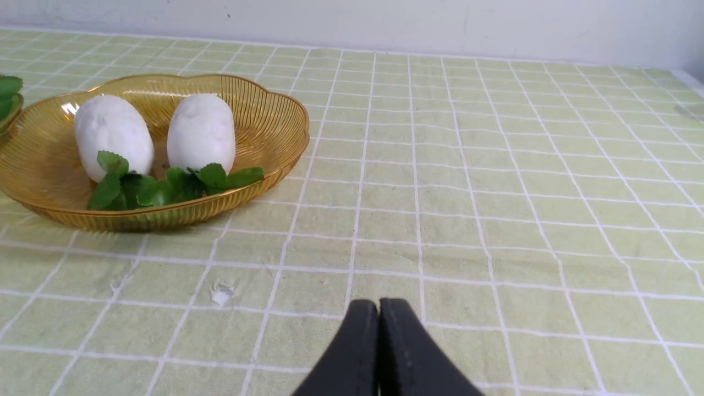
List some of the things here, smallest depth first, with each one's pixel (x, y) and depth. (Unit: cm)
green leaf: [119, 203], 33.8 cm
green leaf: [107, 190], 34.0 cm
green leaf: [152, 192], 35.3 cm
green leaf: [110, 162], 35.3 cm
green leaf: [131, 182], 36.0 cm
green leaf: [213, 175], 36.1 cm
green leaf: [243, 177], 36.7 cm
green leaf: [186, 186], 36.8 cm
white oval object: [110, 123], 38.8 cm
white oval object: [201, 133], 39.3 cm
amber glass bowl: [41, 170], 40.9 cm
green leaf: [6, 106], 43.8 cm
green leaf: [10, 86], 45.2 cm

